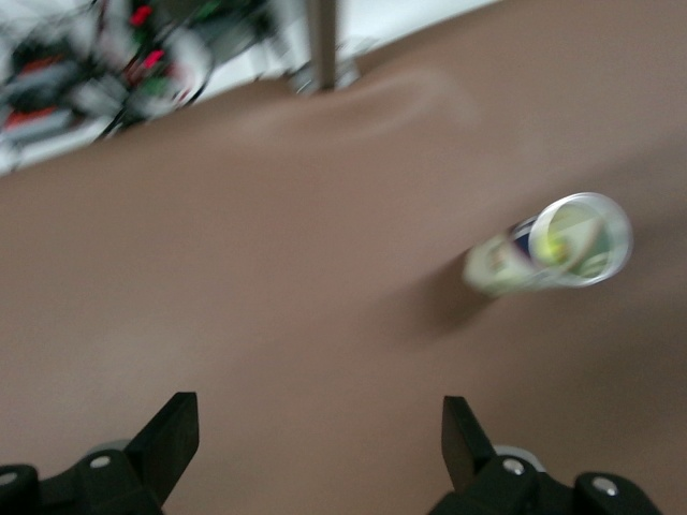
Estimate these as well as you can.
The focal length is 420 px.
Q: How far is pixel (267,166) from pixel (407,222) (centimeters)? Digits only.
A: 20.0
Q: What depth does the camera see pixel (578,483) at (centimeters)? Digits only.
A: 9.9
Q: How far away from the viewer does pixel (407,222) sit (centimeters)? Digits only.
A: 54.9
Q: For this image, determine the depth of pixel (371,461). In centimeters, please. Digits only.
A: 51.0
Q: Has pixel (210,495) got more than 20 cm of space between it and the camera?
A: Yes.
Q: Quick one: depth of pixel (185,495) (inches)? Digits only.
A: 19.7
